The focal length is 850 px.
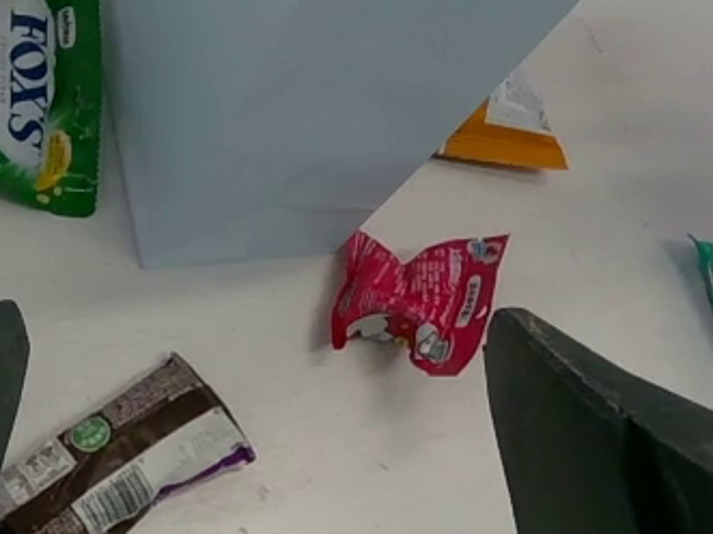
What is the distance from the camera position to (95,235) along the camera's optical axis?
0.407 m

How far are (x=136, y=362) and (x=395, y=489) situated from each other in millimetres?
141

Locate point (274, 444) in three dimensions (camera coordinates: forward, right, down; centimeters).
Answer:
(40.3, -3.9, 8.4)

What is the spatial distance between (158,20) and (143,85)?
1.49 inches

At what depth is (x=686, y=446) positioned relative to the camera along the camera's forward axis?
8.7 centimetres

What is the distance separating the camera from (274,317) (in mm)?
433

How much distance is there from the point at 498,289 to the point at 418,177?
0.271ft

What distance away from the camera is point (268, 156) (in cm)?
33.5

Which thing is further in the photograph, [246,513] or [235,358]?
[235,358]

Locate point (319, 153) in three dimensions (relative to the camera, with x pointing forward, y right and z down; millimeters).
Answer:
(351, -16, -47)

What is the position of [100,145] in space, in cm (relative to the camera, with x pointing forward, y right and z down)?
(43.0, -13.4, -6.4)

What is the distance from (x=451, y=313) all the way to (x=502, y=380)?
29.3cm

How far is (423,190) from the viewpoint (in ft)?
1.698

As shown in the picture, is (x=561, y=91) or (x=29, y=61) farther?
(x=561, y=91)

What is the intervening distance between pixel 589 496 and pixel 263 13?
21.4cm

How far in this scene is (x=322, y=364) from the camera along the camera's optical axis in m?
0.434

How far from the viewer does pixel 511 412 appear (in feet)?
0.448

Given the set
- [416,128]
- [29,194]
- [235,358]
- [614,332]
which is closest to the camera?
[416,128]

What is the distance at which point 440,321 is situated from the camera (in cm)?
42.9

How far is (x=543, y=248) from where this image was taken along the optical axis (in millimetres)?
541

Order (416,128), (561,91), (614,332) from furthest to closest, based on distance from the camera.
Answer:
1. (561,91)
2. (614,332)
3. (416,128)

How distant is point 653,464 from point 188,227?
0.312 meters

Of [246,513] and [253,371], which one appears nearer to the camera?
[246,513]
